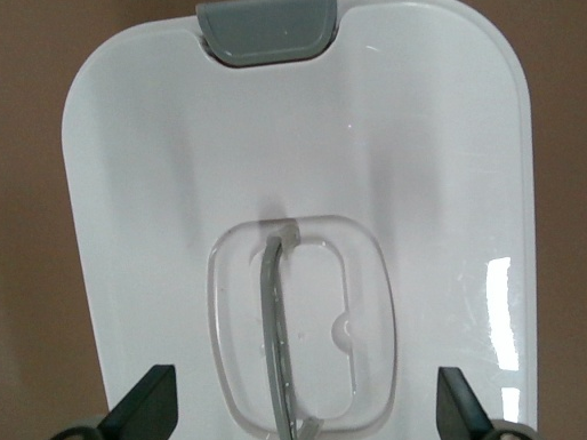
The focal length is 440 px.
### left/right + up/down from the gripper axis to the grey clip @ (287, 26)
1.1 cm left and 14.7 cm up

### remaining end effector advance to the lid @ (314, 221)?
5.9 cm

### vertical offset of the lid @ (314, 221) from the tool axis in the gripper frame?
5.8 cm up

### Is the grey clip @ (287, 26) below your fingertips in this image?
no

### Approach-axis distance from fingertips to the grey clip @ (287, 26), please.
4.8 cm

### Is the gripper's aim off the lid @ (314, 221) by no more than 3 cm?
no

